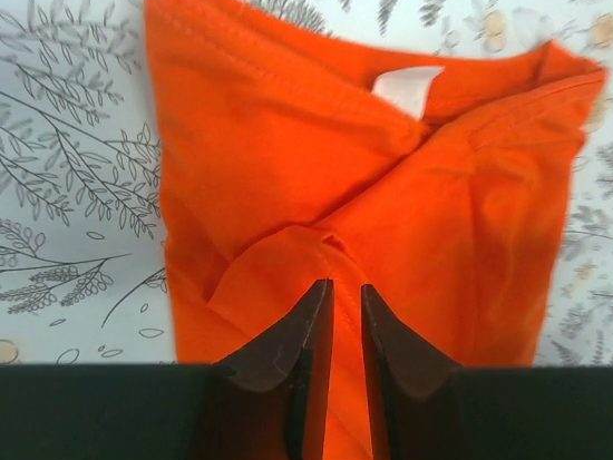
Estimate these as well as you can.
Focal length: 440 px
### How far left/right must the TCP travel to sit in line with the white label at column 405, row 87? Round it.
right: 1 in

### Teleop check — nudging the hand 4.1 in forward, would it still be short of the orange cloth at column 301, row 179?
no

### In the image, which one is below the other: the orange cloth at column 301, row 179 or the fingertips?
the fingertips

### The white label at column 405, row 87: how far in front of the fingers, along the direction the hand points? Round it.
3 in

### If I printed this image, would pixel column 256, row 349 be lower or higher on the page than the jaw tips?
lower

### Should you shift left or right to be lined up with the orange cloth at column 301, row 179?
left

